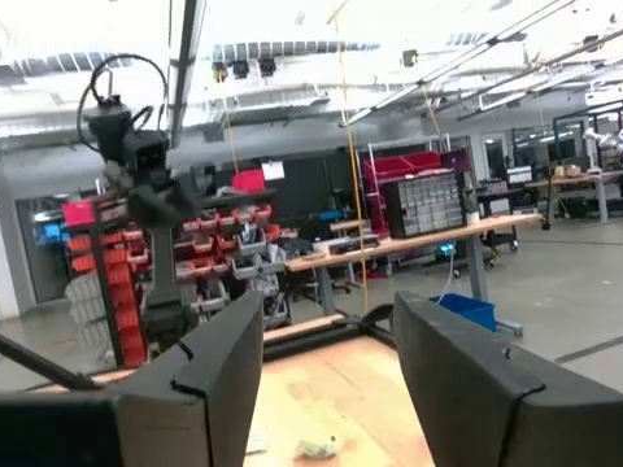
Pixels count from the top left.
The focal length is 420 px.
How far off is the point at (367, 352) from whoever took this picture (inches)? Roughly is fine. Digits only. 30
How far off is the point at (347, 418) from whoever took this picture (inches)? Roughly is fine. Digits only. 21
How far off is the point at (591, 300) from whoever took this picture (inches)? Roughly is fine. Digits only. 127
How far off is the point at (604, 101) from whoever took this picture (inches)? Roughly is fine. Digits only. 225
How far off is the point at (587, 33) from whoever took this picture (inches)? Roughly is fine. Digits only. 205
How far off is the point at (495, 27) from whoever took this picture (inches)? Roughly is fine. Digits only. 185
